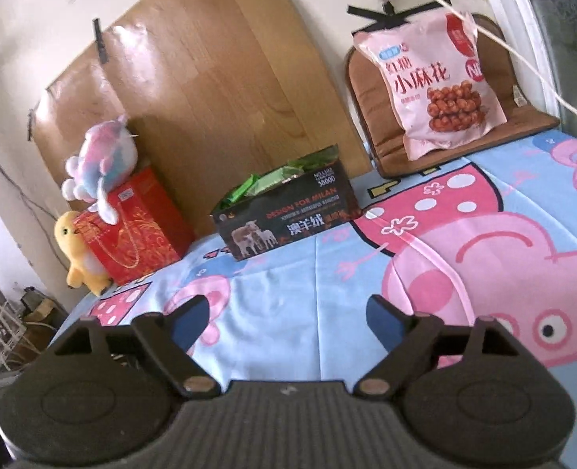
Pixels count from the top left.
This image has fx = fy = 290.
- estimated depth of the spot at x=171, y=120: 20.9 inches
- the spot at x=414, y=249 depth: 10.7 inches
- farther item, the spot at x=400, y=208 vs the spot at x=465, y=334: the spot at x=400, y=208
